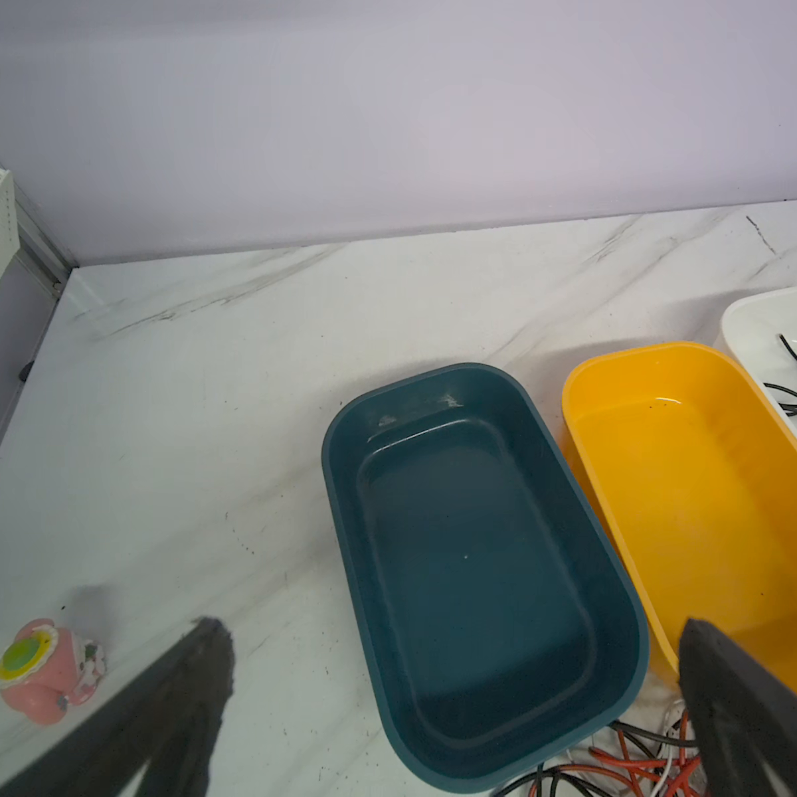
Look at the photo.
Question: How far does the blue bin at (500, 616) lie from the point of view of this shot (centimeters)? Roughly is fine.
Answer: 32 centimeters

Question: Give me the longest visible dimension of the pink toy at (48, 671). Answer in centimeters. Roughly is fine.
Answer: 6 centimeters

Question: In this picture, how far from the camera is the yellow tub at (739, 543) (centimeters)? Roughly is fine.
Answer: 36 centimeters

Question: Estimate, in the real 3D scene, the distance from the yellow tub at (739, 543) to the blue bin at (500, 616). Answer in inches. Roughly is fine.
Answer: 8 inches

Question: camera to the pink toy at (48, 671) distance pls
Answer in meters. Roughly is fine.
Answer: 0.26 meters

